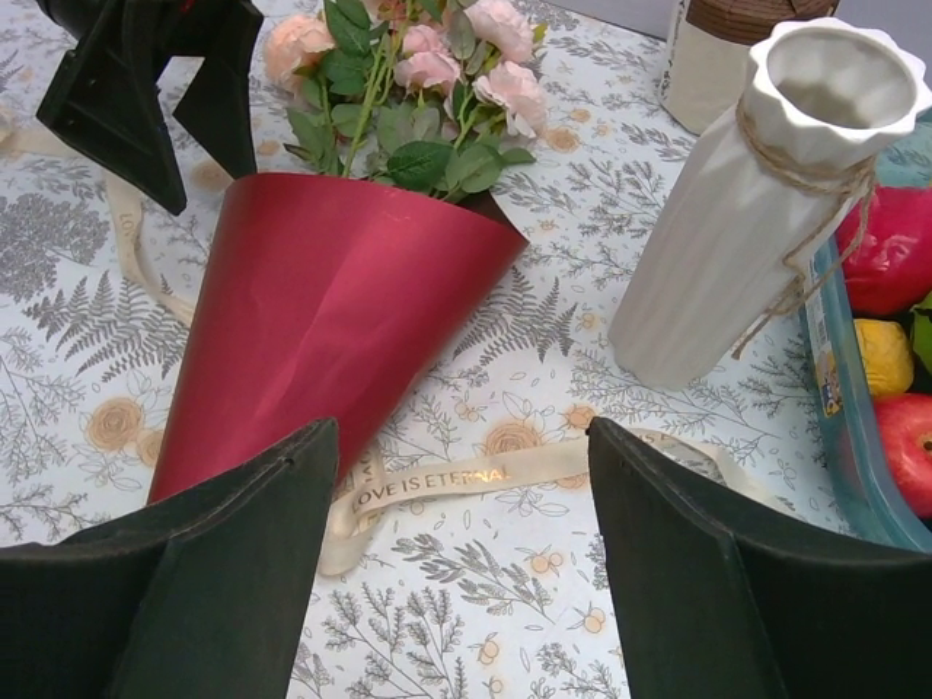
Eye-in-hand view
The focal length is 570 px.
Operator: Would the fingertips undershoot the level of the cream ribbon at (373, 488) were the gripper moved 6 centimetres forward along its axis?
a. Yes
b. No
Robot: a.
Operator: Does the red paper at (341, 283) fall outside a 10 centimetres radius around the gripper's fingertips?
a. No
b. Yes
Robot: b.
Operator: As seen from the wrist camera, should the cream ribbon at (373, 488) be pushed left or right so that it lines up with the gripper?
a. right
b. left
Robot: a.
